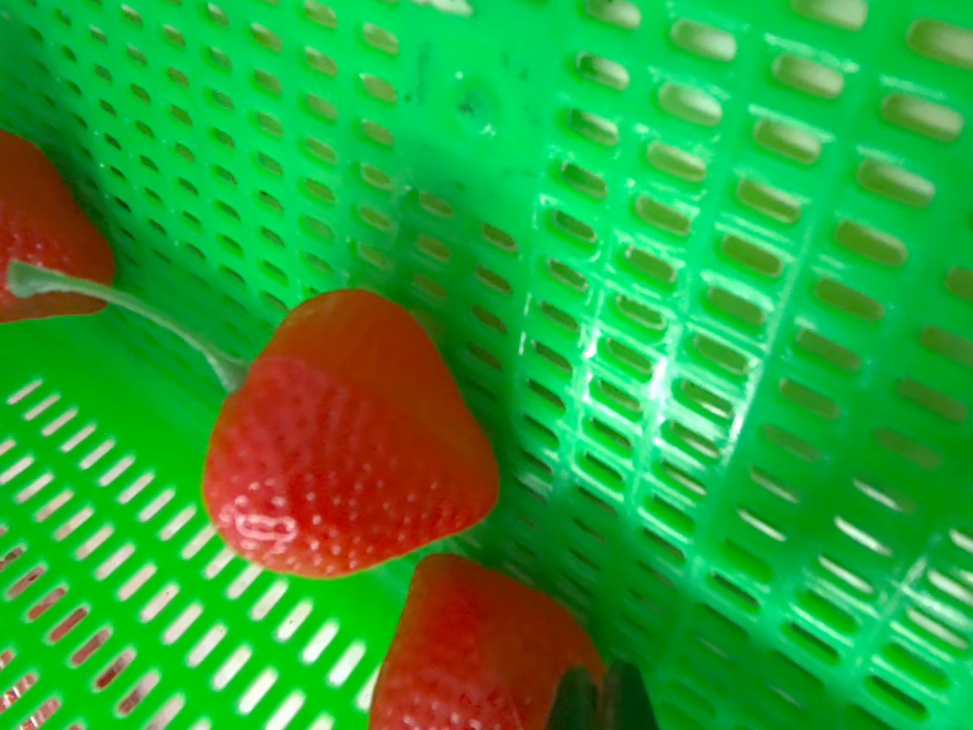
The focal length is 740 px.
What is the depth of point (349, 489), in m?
0.101
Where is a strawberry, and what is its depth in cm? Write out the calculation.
Pixel: (353, 461)
Edges: (271, 339), (394, 558)
Size in pixels = √((394 − 271)² + (558 − 339)²) = 251 px
Physical size ≈ 3.4 cm
Distance from the camera = focal length × physical size / size in pixels = 740 × 3.4 / 251 = 10.0 cm
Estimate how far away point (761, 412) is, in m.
0.092
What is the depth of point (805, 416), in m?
0.089
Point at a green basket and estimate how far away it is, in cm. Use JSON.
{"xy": [956, 78], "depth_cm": 7.0}
